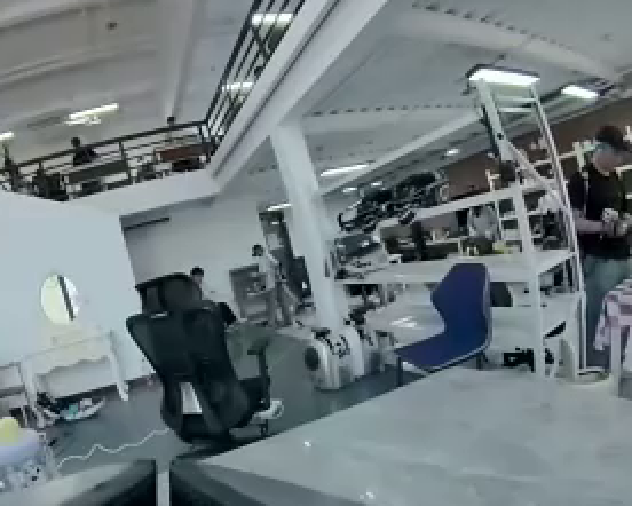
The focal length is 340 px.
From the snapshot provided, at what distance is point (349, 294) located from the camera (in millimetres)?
3983

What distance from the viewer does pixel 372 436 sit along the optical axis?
2.217 ft

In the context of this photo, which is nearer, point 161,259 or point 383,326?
point 383,326

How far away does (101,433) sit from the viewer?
232.7 cm

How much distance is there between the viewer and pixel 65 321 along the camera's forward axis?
10.048 feet

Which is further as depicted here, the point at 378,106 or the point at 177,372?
the point at 378,106

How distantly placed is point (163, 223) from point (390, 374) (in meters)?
4.390

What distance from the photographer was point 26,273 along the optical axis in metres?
2.882

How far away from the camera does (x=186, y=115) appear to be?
25.834 feet

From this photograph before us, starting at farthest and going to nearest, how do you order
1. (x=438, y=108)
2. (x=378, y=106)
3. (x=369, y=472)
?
1. (x=438, y=108)
2. (x=378, y=106)
3. (x=369, y=472)

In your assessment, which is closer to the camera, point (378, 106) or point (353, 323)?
point (353, 323)

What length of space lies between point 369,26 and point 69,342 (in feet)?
13.019

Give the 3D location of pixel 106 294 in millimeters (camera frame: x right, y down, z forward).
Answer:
(-2316, 444, 3382)

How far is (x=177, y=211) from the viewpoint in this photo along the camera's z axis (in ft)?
18.650

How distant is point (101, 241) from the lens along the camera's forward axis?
3442mm

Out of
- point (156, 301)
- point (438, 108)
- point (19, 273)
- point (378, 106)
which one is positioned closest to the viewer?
point (156, 301)

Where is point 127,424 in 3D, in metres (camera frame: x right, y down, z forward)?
(-1.563, 1.543, 2.495)

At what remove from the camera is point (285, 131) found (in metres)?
3.579

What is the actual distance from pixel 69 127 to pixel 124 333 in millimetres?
6107

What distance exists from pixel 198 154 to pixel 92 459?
5.025m

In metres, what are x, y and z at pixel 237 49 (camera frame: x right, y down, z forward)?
(-0.818, -2.626, 4.154)

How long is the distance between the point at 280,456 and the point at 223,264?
5.588 m

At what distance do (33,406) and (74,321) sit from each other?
3.540 feet
